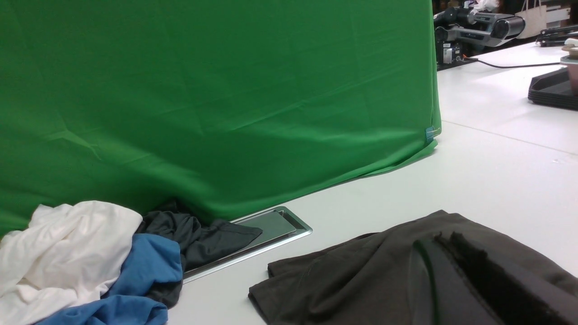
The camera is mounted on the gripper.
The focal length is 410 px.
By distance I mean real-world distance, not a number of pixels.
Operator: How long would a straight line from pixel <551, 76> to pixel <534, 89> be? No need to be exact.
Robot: Roughly 68 millimeters.
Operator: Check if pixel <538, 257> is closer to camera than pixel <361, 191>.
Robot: Yes.
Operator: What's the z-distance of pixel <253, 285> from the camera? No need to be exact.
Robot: Roughly 566 millimeters.
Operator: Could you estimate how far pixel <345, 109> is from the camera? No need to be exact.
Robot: Roughly 782 millimeters.
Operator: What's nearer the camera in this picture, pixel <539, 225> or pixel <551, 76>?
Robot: Pixel <539, 225>.
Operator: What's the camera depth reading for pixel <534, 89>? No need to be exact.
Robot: Roughly 1087 millimeters.
